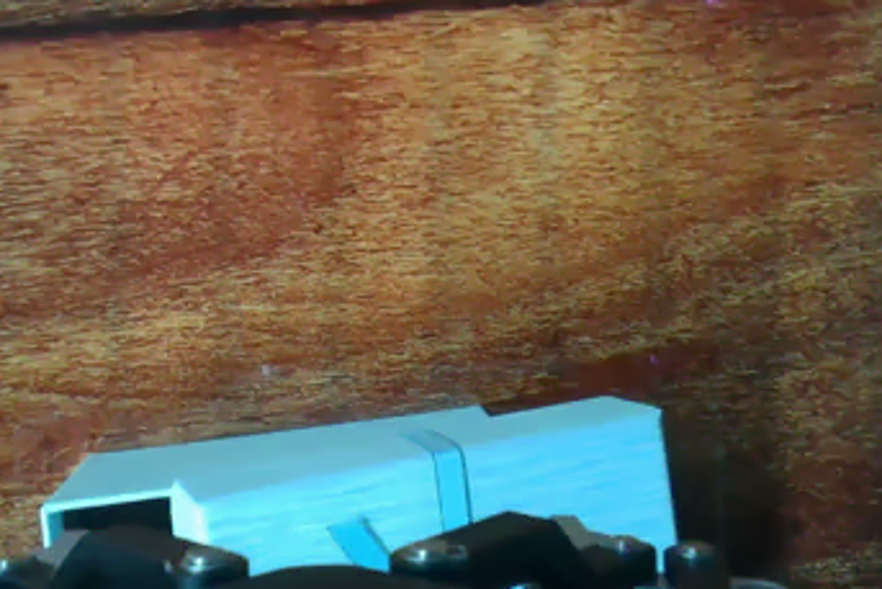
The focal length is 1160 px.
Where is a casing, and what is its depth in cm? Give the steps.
Position in the image: (394, 479)
Endpoints: (39, 515), (668, 469)
Apparent span = √((668 − 39)² + (515 − 469)²) = 631 px
Real span ≈ 19.1 cm
Depth = focal length × real span ÷ apparent span = 1160 × 19.1 ÷ 631 = 35.1 cm
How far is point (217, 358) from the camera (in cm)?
42.4
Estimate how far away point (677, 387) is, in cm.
42.7
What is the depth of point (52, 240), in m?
0.42
